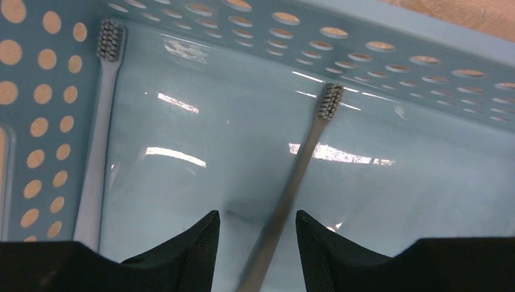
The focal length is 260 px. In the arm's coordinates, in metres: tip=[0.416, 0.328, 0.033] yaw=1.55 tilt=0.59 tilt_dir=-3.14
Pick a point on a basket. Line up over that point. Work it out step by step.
Basket: pixel (231, 61)
Where the gripper would land: (258, 204)
Gap right in the image ≈ -0.015 m
Gap up in the image ≈ 0.084 m
Image right, in the arm's axes = (cos(yaw), sin(yaw)) = (cos(1.55), sin(1.55)) = (0.021, 1.000)
Image up, in the arm's axes = (-sin(yaw), cos(yaw)) = (-1.000, 0.021)
Move = gap right × image right + gap up × image up = -0.015 × (0.021, 1.000) + 0.084 × (-1.000, 0.021) = (-0.084, -0.013) m
New position = tip + move = (0.416, 0.328) + (-0.084, -0.013) = (0.332, 0.315) m
Length of the move = √((-0.084)² + (-0.013)²) = 0.085 m
Lined up before moving (within 0.02 m)? 0.085 ≥ 0.02, so no
